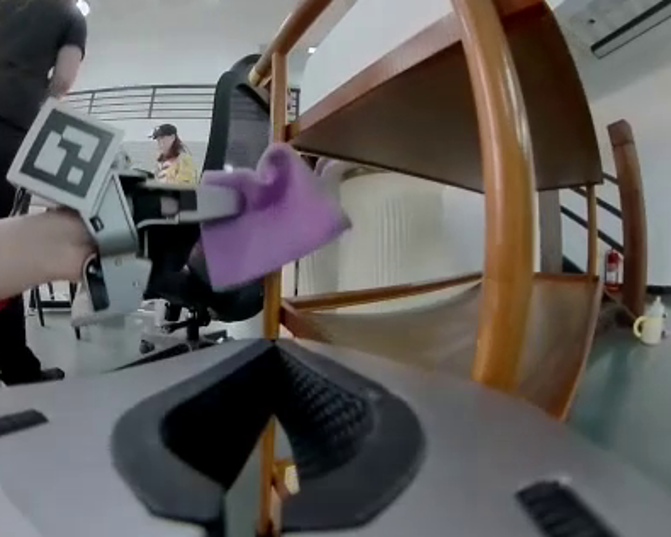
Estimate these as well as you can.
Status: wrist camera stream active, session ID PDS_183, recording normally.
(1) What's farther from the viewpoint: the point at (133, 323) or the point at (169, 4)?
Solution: point at (169, 4)
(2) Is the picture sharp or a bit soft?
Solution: It is a bit soft and blurry, with fine details hard to make out.
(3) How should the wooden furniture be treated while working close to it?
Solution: Move slowly around its posts and avoid knocking or scraping the polished wood.
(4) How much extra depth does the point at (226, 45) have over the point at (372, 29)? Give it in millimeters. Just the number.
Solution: 2298
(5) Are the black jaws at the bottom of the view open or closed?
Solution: They look open, with a gap between the two fingertips.
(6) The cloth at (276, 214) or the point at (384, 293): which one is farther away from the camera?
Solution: point at (384, 293)
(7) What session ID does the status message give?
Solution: PDS_183
